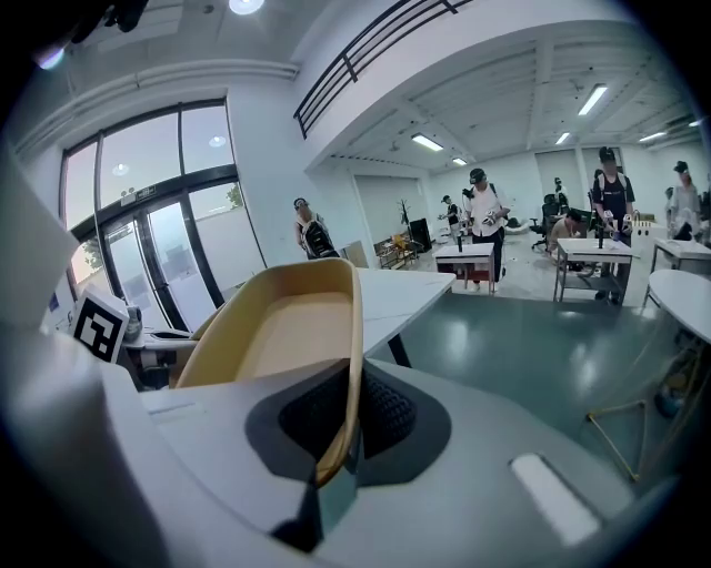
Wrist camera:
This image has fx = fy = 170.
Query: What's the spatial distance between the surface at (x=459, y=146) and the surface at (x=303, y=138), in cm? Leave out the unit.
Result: 395.1
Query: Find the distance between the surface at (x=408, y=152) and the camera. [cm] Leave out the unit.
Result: 365.2
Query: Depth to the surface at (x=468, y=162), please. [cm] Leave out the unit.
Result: 424.6
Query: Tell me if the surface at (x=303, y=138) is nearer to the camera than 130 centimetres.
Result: No.
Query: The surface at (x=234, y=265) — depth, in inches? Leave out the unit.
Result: 99.1
